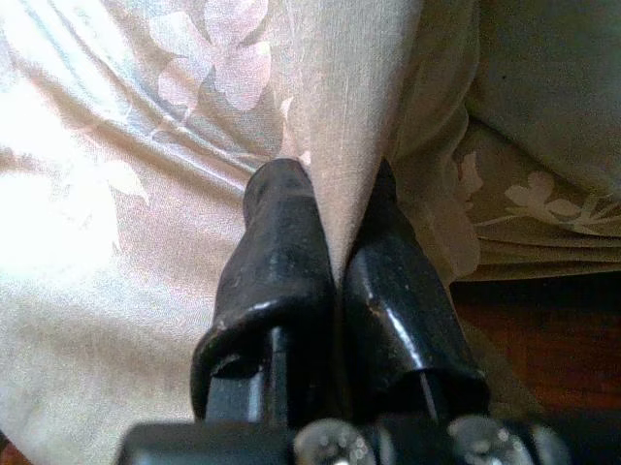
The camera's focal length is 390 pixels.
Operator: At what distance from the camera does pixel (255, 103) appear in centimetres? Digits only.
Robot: 9.4
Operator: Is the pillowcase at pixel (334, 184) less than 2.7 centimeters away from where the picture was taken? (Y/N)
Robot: N.
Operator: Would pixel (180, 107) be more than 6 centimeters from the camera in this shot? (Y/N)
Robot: Y.
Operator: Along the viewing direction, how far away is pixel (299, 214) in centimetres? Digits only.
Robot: 6.0
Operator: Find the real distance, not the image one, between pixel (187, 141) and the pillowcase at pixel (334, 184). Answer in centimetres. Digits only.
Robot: 5.9
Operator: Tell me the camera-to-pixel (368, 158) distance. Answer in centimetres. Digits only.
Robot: 6.0
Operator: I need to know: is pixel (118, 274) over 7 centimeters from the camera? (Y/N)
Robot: Y.
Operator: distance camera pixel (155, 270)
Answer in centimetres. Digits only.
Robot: 10.5
